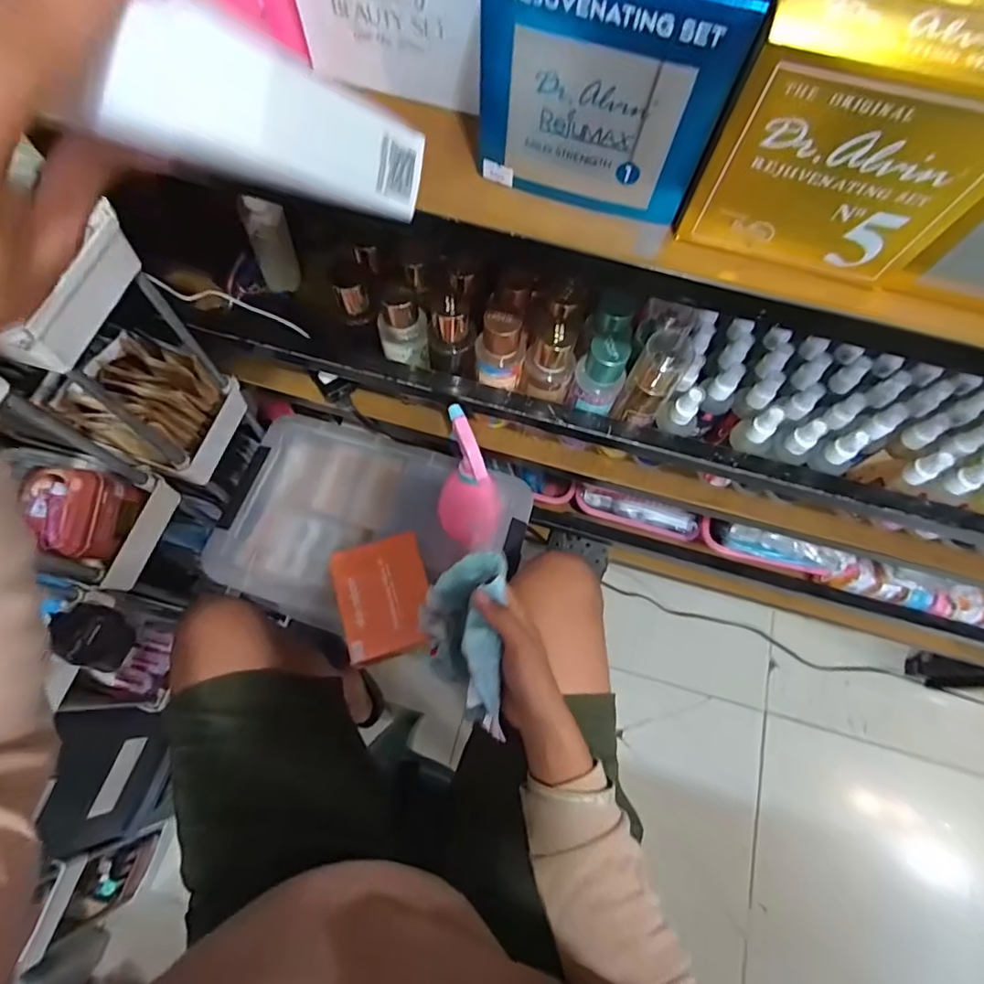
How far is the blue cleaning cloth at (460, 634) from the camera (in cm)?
44.9
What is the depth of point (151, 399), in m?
0.54
